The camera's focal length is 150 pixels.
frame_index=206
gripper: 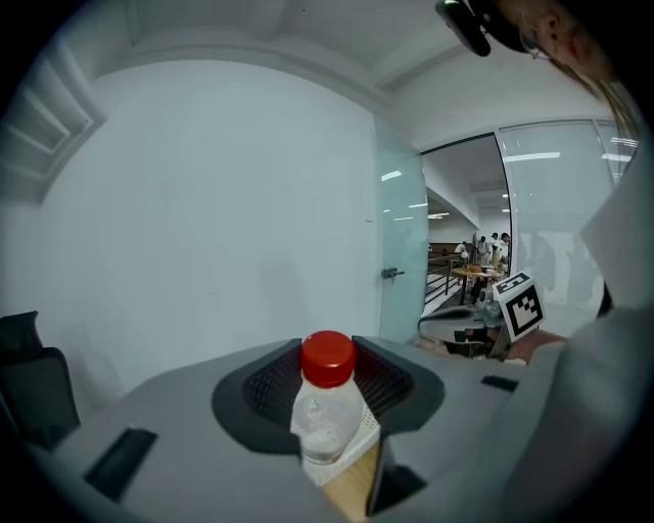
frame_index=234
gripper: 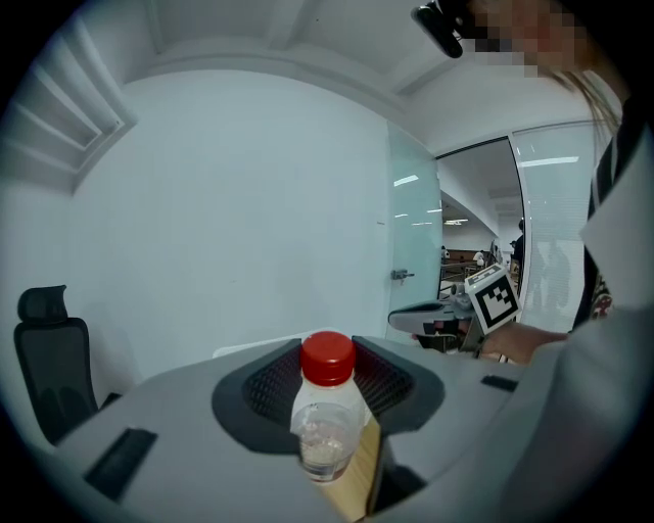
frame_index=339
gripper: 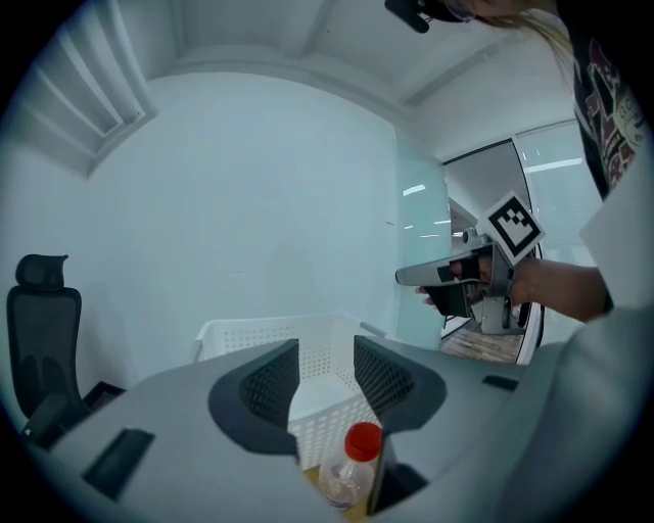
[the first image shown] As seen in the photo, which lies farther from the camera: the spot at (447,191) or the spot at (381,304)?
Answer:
The spot at (447,191)
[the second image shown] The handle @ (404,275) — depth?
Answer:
1.22 meters
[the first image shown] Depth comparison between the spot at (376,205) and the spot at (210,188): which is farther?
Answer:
The spot at (376,205)
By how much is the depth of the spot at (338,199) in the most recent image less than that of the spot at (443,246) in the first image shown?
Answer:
4.30 meters
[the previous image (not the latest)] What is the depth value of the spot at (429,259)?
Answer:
1.50 meters
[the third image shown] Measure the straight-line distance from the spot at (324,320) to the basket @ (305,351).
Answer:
0.10 meters
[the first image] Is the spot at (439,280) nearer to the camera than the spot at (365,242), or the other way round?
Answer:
The spot at (365,242)
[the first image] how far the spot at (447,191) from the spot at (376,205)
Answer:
3.01 meters
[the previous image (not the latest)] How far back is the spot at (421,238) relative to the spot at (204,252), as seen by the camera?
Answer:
0.73 meters
